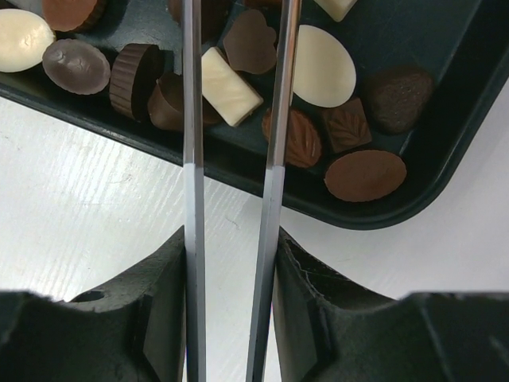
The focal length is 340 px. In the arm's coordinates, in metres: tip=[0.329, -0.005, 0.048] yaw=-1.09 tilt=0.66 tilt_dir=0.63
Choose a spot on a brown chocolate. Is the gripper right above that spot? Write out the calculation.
Brown chocolate: at (366, 174)
Spot straight below the gripper: (239, 205)
Gap right in the picture ≈ 0.061 m
Gap up in the picture ≈ 0.022 m
Picture right, in the arm's axes = (cos(yaw), sin(yaw)) = (cos(-1.09), sin(-1.09)) = (0.462, -0.887)
Picture up, in the arm's axes = (-sin(yaw), cos(yaw)) = (0.887, 0.462)
Move = gap right × picture right + gap up × picture up = 0.061 × (0.462, -0.887) + 0.022 × (0.887, 0.462) = (0.048, -0.044) m
Target = tip + move = (0.329, -0.005) + (0.048, -0.044) = (0.377, -0.049) m
Length of the move = √(0.048² + (-0.044)²) = 0.065 m
Lined up (within 0.02 m)? 0.065 ≥ 0.02, so no
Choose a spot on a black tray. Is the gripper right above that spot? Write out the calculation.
Black tray: at (462, 37)
Spot straight below the gripper: (239, 205)
Gap right in the picture ≈ 0.101 m
Gap up in the picture ≈ 0.083 m
Picture right, in the arm's axes = (cos(yaw), sin(yaw)) = (cos(-1.09), sin(-1.09)) = (0.462, -0.887)
Picture up, in the arm's axes = (-sin(yaw), cos(yaw)) = (0.887, 0.462)
Move = gap right × picture right + gap up × picture up = 0.101 × (0.462, -0.887) + 0.083 × (0.887, 0.462) = (0.120, -0.051) m
Target = tip + move = (0.329, -0.005) + (0.120, -0.051) = (0.449, -0.056) m
Length of the move = √(0.120² + (-0.051)²) = 0.130 m
Lined up (within 0.02 m)? 0.130 ≥ 0.02, so no
